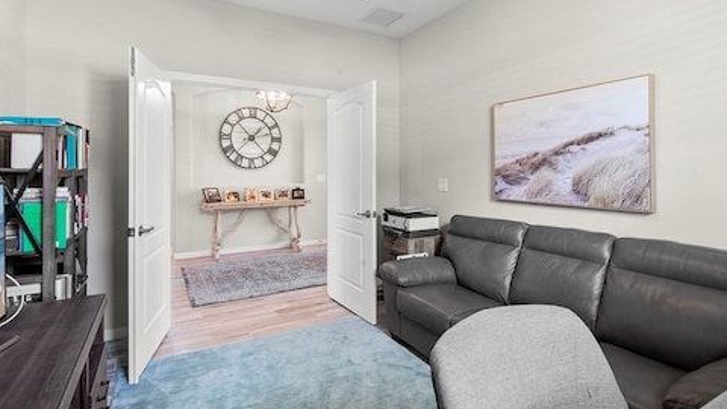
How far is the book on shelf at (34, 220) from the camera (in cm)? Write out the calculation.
Opposite edges: (31, 187), (31, 252)
Real span ~ 32.3 cm
Span in the image = 252 - 187 = 65 px
Focal length ~ 360 px
Depth = focal length * real span / span in the image = 360 * 32.3 / 65 = 178.9 cm
